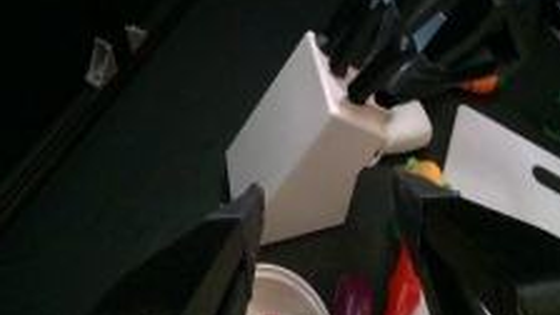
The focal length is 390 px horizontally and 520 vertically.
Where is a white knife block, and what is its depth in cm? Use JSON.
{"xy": [306, 141], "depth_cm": 29.4}
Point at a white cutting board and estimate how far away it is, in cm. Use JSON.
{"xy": [491, 163], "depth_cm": 44.9}
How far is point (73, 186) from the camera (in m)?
0.370
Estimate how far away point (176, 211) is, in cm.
37.3
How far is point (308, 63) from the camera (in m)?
0.306
